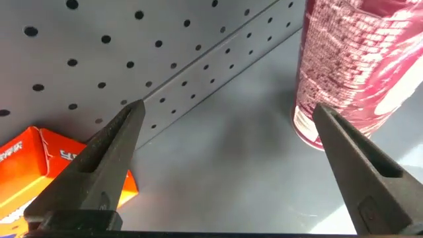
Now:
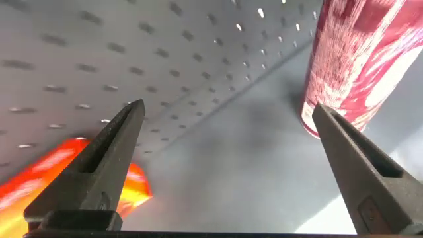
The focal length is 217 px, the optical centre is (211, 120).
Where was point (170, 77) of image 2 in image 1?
[150, 53]
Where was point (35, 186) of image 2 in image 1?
out of view
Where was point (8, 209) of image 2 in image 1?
out of view
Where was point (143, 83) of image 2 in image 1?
[117, 61]
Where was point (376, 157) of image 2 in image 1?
on the gripper
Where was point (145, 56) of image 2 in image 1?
[114, 25]
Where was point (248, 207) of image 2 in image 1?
[247, 204]
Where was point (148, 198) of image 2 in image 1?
[135, 193]
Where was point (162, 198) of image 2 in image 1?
[151, 194]
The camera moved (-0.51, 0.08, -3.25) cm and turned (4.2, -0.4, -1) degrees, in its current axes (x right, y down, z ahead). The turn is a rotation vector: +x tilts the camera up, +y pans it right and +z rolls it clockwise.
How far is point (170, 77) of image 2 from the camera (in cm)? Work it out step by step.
Match in image 1: (150, 53)
Lens distortion: small
Without the rotation = (150, 53) rotated by (-4.2, 0.4, 1) degrees = (154, 69)
Shift in x = 154 - 170 = -16 px
Pixels from centre = 154 - 211 = -57 px
Depth = (focal length * move right - pixels from centre * move ahead) / shift = (217 * (-0.51) - (-57) * (-3.25)) / (-16) = (-110.67 - 185.25) / (-16) = -295.92 / (-16) = 18.5 cm
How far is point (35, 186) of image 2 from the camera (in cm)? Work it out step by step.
Match in image 1: out of view, so can't triangulate
Depth ~ 15.8 cm
